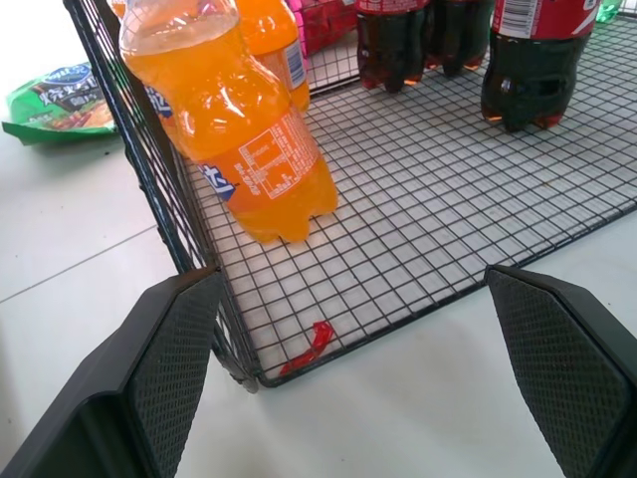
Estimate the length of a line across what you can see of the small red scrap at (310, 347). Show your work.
Real size ≈ 2.7 cm
Opposite edges: (295, 369), (328, 324)
Apparent size = √((328 - 295)² + (369 - 324)²) = 56 px
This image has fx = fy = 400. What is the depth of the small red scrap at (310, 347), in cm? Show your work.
Distance = focal length × real size / apparent size = 400 × 2.7 / 56 = 19.3 cm
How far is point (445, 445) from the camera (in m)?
0.145
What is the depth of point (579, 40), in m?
0.238
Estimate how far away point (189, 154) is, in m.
0.206
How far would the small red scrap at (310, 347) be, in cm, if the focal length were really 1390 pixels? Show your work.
Distance = focal length × real size / apparent size = 1390 × 2.7 / 56 = 67.0 cm
